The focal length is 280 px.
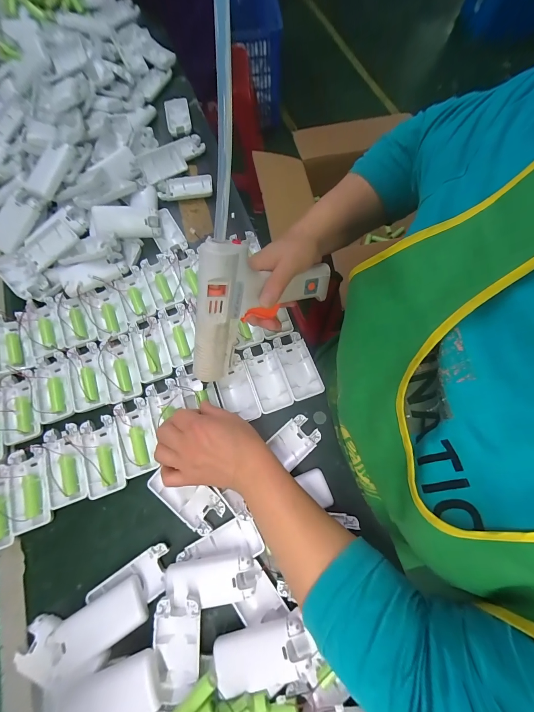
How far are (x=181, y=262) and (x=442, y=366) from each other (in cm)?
40.5

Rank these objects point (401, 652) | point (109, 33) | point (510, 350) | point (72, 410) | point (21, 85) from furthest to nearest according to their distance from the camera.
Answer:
point (109, 33), point (21, 85), point (72, 410), point (401, 652), point (510, 350)

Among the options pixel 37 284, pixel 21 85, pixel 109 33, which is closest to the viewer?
pixel 37 284

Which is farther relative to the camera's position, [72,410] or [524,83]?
[72,410]

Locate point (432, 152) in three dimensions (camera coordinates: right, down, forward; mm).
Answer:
(167, -206, 288)

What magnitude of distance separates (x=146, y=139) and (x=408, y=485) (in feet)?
2.354

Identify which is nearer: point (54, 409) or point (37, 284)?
point (54, 409)

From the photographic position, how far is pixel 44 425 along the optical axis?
0.376 m

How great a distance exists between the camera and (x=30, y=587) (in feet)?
1.061

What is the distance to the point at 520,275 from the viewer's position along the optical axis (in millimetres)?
171

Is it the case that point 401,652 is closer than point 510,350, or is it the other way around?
point 510,350

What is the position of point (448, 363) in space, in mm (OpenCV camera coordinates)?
(131, 5, 206)

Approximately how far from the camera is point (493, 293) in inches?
7.24

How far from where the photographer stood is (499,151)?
0.673 ft

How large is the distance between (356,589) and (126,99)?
36.18 inches

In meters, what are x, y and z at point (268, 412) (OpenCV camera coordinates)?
(0.002, 0.075, 0.376)

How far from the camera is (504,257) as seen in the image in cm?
18.0

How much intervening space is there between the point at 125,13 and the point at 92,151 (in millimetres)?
652

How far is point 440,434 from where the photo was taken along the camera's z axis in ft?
0.661

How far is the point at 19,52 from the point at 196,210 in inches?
23.30

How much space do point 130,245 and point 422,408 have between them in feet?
1.588

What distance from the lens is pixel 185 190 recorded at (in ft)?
1.702

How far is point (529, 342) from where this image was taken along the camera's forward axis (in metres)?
0.168
